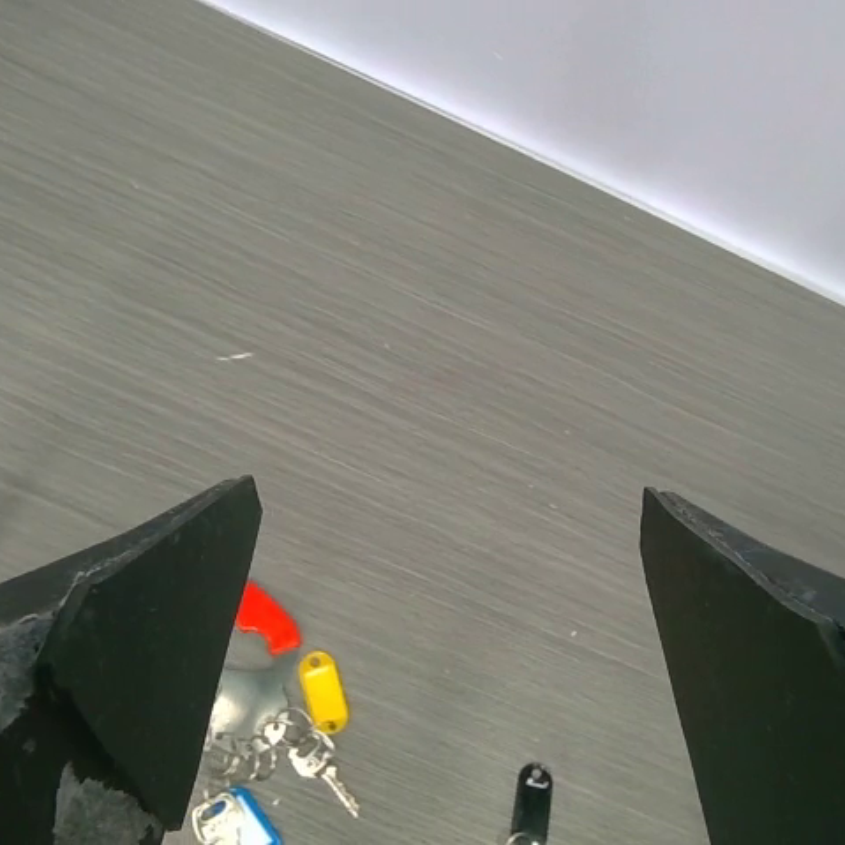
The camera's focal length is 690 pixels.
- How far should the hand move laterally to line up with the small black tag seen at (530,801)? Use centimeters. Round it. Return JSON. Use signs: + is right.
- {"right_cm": 5}
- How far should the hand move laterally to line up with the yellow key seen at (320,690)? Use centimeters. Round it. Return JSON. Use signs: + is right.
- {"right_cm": -8}
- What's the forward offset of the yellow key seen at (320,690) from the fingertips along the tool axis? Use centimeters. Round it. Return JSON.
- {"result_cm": 6}
